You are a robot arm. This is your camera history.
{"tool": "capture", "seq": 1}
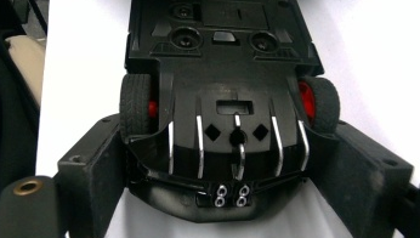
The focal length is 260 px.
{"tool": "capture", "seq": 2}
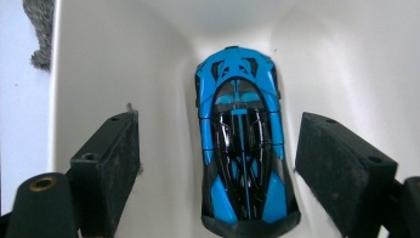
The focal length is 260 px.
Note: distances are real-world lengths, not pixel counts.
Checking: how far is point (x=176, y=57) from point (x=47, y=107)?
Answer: Just about 14.3 centimeters.
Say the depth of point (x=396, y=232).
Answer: Somewhere near 6.9 centimeters.
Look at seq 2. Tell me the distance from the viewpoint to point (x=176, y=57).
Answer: 24.4 centimeters, roughly.
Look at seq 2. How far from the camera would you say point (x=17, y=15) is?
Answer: Looks like 28.3 centimeters.
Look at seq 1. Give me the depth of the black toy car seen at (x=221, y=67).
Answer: Roughly 8.4 centimeters.
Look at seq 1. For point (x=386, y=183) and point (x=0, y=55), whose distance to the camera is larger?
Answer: My answer is point (x=0, y=55).
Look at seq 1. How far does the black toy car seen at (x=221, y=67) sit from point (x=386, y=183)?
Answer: About 5.4 centimeters apart.
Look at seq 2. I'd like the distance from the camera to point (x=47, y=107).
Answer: 25.9 centimeters.
